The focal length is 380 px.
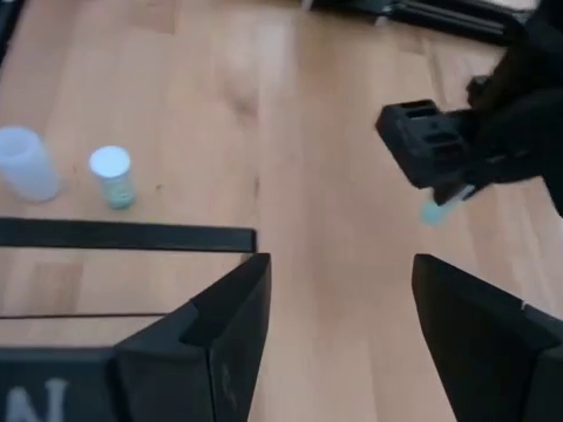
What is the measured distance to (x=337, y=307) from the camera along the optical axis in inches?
13.47

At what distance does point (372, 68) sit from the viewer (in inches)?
18.93

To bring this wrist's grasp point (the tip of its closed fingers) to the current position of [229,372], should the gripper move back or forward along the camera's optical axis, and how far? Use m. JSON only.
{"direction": "back", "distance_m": 0.032}

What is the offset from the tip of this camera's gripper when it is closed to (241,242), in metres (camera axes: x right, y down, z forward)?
(-0.033, -0.006, 0.045)

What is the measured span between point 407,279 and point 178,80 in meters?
0.312

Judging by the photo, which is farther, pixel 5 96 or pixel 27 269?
pixel 5 96

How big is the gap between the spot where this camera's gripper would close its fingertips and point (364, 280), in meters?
0.263

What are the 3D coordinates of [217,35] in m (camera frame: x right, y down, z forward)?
(-0.073, -0.202, 0.441)

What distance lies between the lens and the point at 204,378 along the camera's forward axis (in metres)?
0.063

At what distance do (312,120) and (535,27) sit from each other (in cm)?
25.4

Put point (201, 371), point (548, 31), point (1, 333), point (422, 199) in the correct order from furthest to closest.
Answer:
point (422, 199) > point (1, 333) > point (548, 31) > point (201, 371)

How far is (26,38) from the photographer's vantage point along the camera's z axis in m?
0.381

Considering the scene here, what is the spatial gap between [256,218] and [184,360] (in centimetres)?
30.5

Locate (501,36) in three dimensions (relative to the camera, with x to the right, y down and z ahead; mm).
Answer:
(340, -269, 560)

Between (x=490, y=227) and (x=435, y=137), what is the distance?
26.8cm

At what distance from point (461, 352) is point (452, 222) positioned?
1.207 feet

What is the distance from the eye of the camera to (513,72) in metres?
0.206

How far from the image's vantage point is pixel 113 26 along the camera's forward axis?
1.349ft

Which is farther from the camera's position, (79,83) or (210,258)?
(79,83)

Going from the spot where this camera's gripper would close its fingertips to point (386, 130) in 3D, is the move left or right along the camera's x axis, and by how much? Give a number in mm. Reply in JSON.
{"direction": "right", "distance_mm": 46}

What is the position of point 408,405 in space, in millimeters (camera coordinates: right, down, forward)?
(111, 168, 321)

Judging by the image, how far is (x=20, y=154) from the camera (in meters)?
0.272

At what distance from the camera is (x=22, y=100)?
354 millimetres

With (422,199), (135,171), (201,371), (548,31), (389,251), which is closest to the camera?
(201,371)

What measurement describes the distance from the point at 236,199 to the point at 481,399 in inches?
12.03

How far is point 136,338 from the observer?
0.064 metres

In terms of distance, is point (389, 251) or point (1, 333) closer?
point (1, 333)
